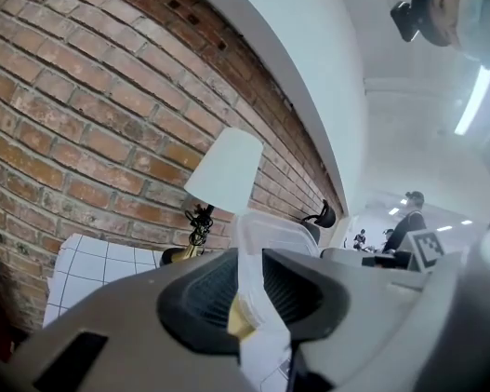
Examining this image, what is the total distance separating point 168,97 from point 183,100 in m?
0.043

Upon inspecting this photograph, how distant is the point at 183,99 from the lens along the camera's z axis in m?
0.299

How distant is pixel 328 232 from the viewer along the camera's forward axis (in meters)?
1.973

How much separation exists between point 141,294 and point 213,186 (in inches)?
9.22

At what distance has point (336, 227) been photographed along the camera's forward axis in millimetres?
2420

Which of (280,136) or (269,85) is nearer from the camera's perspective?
(269,85)

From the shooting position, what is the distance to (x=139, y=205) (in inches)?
12.51

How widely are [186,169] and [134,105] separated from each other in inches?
8.37

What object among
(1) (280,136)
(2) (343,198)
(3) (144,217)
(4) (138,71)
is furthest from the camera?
(2) (343,198)

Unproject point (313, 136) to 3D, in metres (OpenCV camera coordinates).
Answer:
(0.369, -0.312, 0.662)

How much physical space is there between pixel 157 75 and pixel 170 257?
462 mm

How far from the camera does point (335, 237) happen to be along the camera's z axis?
2.392 meters

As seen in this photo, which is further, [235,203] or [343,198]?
[343,198]

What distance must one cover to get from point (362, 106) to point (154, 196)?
6.725ft

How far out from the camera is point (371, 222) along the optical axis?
429.4 centimetres

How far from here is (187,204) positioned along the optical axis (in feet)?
1.335

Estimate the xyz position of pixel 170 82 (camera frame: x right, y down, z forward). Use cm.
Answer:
(-18.9, -27.9, 26.1)

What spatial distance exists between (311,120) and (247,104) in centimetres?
32.2

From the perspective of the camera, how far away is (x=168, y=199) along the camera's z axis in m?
0.364

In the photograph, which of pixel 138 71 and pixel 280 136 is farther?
pixel 280 136

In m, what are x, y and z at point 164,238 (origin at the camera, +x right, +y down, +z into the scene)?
(-0.241, 0.134, 0.391)

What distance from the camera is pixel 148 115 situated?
10.35 inches

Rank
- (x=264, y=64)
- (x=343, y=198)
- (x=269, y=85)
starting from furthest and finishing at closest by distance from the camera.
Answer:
(x=343, y=198) → (x=269, y=85) → (x=264, y=64)
